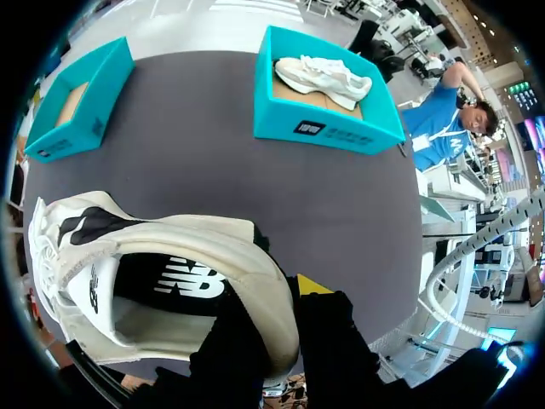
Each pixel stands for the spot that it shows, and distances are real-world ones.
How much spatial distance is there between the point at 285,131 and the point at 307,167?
0.10 meters

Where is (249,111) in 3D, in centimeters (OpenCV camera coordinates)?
(-8.6, -23.5, 37.8)

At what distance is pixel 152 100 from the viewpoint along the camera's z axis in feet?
0.96

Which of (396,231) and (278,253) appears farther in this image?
(396,231)

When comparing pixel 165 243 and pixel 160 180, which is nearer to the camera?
pixel 165 243

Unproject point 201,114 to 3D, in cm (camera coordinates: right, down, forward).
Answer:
(-19.2, -21.8, 33.8)

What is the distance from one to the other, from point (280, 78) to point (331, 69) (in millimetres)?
146

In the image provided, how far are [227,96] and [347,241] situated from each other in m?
0.47

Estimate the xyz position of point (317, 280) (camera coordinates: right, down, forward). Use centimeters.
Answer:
(7.6, 16.9, 39.7)

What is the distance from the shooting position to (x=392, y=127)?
402 mm

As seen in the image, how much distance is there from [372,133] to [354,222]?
9.18 inches

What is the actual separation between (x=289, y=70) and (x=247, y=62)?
0.15 metres

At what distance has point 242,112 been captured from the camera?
372 millimetres

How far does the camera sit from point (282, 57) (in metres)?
0.39

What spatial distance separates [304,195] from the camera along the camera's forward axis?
0.41 m

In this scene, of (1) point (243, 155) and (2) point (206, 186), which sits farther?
(1) point (243, 155)

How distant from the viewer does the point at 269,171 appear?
0.38 metres

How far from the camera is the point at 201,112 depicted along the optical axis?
1.109 feet

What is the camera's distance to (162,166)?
30.3 cm

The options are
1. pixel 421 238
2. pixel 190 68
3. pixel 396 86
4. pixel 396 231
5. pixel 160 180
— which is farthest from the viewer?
pixel 396 86

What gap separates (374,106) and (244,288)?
0.60 m

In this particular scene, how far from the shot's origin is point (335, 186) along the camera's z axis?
439 mm

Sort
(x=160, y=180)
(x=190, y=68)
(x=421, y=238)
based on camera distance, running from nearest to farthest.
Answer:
(x=160, y=180), (x=190, y=68), (x=421, y=238)
